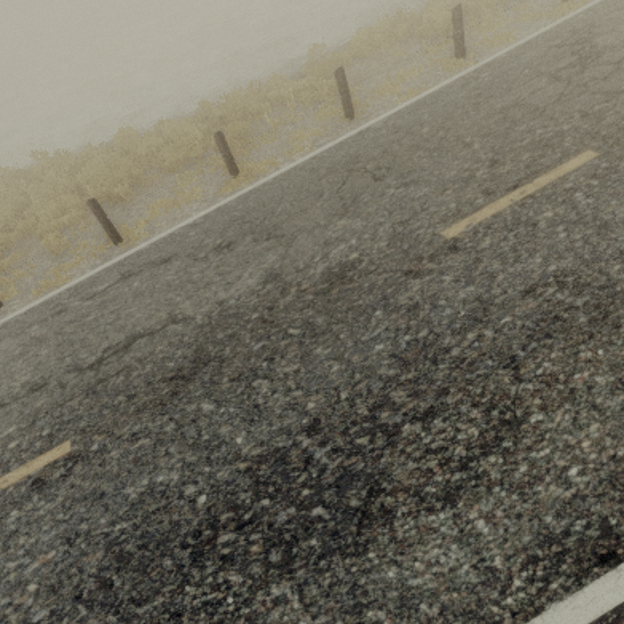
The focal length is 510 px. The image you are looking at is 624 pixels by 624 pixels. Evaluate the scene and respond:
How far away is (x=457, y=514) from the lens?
4.38m

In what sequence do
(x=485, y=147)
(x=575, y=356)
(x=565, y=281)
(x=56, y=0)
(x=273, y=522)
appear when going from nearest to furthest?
(x=273, y=522), (x=575, y=356), (x=565, y=281), (x=485, y=147), (x=56, y=0)

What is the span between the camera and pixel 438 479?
15.1ft

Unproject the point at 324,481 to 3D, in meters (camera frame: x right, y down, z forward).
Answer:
(0.08, 1.52, 4.80)

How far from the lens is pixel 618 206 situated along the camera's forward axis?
6.13 metres

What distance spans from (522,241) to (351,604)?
420cm

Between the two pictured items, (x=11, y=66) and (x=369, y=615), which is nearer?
(x=369, y=615)

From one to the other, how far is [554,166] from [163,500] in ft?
20.2

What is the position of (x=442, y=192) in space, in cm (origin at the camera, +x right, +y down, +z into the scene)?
(173, -166, 716)

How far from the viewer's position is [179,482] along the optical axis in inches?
202

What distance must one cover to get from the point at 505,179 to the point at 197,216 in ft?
16.1

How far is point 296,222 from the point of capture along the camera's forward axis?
7679mm

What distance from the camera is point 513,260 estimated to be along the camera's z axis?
19.6ft

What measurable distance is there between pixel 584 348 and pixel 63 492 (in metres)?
5.44

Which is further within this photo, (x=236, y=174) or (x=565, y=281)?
(x=236, y=174)

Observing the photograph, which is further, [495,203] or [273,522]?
[495,203]

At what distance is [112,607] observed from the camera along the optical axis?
4.48 meters

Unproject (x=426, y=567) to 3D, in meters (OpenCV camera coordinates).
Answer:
(0.84, 1.94, 4.19)

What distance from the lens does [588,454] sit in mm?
4471

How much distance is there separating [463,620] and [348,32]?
1441cm

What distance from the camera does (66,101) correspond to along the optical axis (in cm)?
1908

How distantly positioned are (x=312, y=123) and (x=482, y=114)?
11.4ft

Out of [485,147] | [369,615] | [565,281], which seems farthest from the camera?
[485,147]
